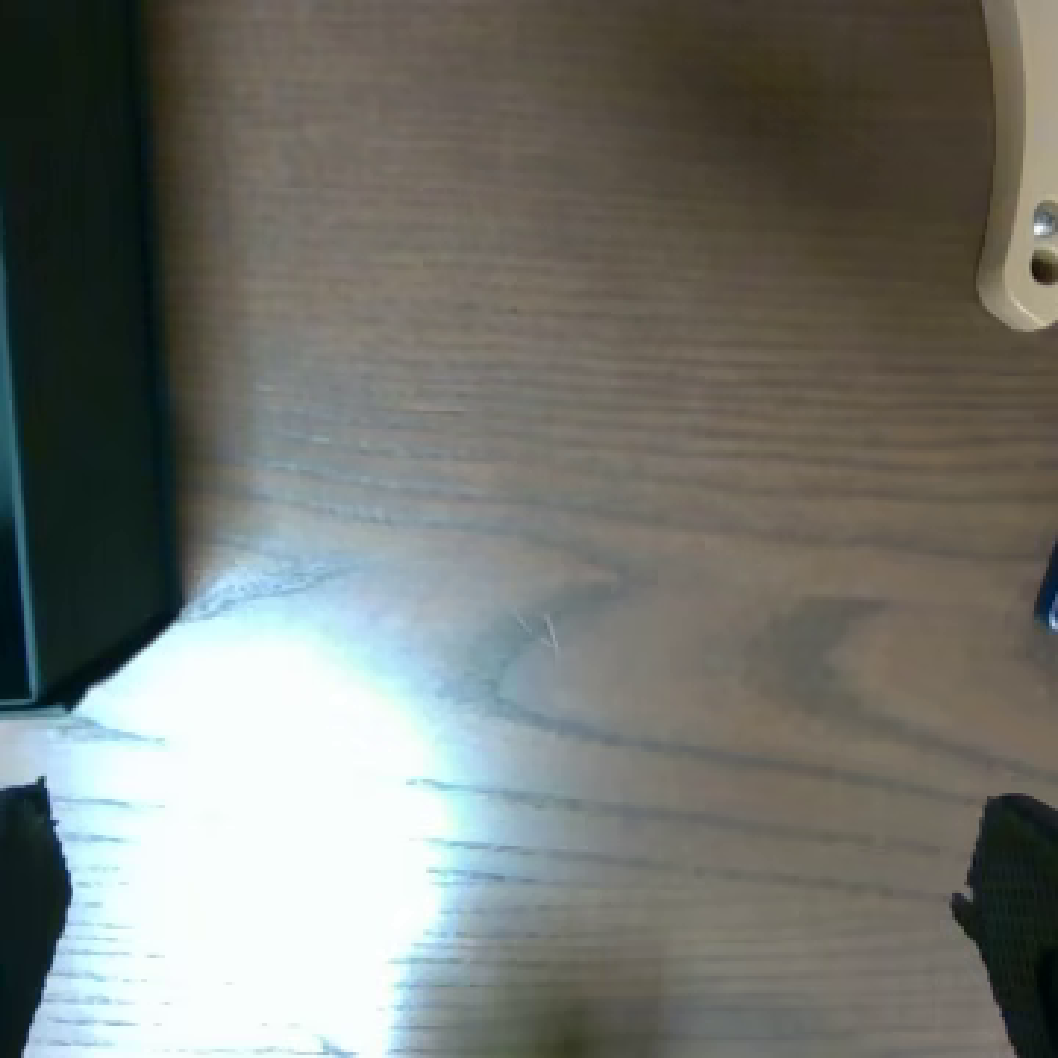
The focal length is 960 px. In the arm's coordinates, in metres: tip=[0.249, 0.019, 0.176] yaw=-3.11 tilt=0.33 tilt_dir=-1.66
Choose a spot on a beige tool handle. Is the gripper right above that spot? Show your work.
Beige tool handle: pixel (1041, 113)
Where the gripper would land: (486, 576)
Error right in the image ~ 0.147 m
Error up in the image ~ 0.127 m
Image right, in the arm's axes = (cos(yaw), sin(yaw)) = (cos(-3.11), sin(-3.11)) = (-1.000, -0.032)
Image up, in the arm's axes = (-sin(yaw), cos(yaw)) = (0.032, -1.000)
Move = error right * image right + error up * image up = 0.147 * (-1.000, -0.032) + 0.127 * (0.032, -1.000) = (-0.143, -0.132) m
Goal = tip + move = (0.249, 0.019) + (-0.143, -0.132) = (0.106, -0.113) m
Distance to move = sqrt((-0.143)**2 + (-0.132)**2) = 0.195 m
Lined up (within 0.02 m)? 0.195 >= 0.02, so no
